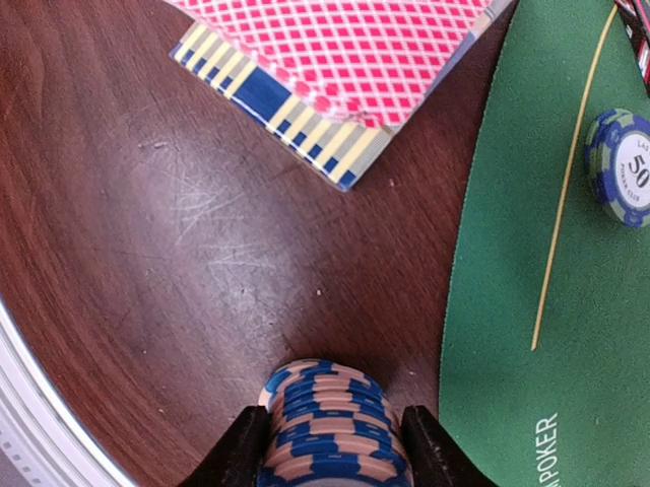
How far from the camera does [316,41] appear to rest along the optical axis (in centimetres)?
6.4

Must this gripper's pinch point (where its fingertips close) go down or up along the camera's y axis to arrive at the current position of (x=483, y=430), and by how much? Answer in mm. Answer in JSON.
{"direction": "down", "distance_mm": 21}

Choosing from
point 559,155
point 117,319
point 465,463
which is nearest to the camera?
point 465,463

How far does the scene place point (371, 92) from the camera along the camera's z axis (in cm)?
6.5

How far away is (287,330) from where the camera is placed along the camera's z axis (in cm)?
11.2

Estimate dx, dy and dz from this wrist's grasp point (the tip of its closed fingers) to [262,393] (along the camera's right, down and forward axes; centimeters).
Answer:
(-2.6, -0.1, 2.1)

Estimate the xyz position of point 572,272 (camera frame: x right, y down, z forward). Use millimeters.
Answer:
(86, 11, 102)

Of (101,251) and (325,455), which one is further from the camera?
(101,251)

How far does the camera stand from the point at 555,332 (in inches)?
4.15

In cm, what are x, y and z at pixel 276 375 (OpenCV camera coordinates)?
(-1.8, 4.5, 10.9)

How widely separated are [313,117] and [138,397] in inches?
5.15

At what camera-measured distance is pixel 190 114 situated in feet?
0.335

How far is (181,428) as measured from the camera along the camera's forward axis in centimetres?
12.2

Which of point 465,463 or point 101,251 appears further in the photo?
point 101,251

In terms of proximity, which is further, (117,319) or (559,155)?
(117,319)

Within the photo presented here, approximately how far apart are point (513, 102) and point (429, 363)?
3.63 inches

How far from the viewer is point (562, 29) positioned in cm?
8.7

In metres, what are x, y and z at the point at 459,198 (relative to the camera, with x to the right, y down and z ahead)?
(0.041, -0.013, 0.102)

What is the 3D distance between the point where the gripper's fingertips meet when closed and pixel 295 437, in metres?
0.022

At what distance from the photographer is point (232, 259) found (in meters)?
0.109

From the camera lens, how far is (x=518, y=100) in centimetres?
9.4

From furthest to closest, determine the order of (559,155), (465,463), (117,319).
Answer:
(117,319), (559,155), (465,463)

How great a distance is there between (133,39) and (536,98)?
5.67 inches

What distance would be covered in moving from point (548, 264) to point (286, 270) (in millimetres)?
89

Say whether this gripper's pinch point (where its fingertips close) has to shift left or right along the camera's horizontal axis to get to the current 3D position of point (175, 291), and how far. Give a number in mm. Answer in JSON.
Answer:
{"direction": "left", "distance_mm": 56}

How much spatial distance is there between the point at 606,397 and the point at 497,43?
6.06 inches

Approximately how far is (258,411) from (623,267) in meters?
0.140
